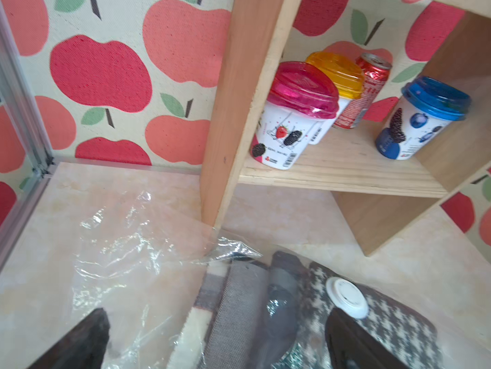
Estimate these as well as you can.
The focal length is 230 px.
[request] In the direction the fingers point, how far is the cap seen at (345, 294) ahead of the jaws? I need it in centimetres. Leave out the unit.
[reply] 14.0
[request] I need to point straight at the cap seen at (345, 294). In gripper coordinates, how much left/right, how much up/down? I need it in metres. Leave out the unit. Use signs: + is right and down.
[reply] (+0.156, +0.153)
